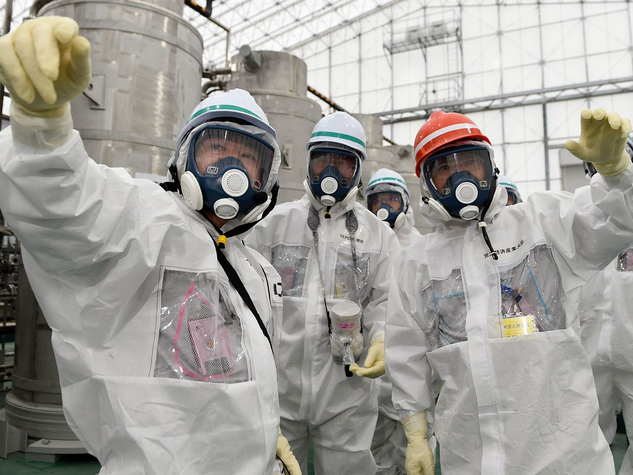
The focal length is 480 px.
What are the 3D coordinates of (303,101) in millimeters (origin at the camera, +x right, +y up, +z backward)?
(-129, 1369, -4843)

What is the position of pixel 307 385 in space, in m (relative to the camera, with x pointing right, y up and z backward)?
(-0.04, -0.71, -2.29)

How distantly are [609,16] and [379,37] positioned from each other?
20.9 ft

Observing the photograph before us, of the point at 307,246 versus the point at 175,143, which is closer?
the point at 307,246

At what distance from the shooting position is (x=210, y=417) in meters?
1.20

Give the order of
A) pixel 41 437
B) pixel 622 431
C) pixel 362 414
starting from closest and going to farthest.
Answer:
pixel 362 414 < pixel 41 437 < pixel 622 431

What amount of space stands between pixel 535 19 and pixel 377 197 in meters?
11.9

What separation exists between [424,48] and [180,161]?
14.9 meters

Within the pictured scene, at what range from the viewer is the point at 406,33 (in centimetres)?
1477

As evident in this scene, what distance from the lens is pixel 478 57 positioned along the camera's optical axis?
14142 millimetres

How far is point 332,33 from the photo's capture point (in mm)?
16286

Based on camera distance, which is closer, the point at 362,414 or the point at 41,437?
the point at 362,414

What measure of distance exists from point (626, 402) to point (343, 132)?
2.27 metres

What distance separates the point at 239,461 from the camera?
4.04 ft

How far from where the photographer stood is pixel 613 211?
1510 mm

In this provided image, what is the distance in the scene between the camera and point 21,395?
322cm

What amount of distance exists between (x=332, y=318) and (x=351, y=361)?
0.22 metres

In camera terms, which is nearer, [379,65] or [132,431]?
[132,431]

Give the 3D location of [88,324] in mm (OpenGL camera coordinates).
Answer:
(-561, -214, -1178)

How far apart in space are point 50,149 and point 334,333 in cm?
159

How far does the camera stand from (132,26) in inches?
126

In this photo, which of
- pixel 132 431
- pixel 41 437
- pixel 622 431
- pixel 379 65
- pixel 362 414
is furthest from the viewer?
pixel 379 65

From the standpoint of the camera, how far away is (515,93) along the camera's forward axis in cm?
1312
